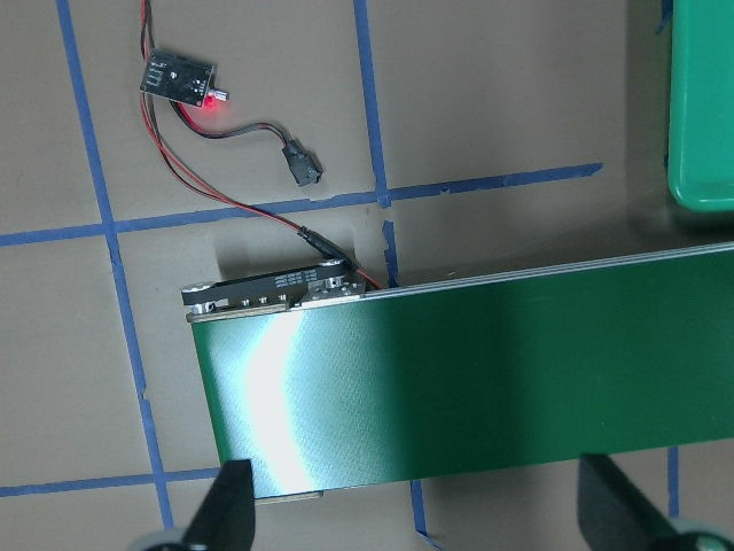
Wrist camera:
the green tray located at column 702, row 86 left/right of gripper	Right.
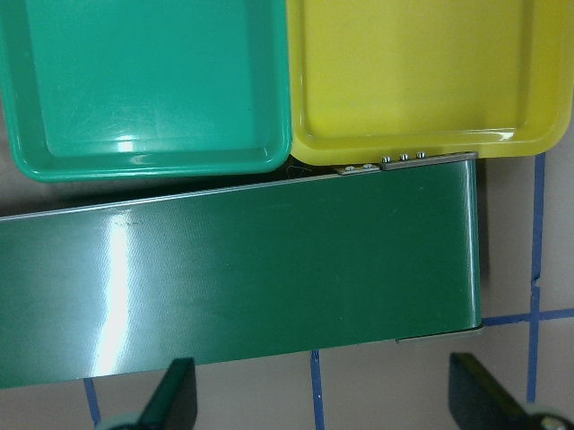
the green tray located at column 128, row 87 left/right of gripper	Left.
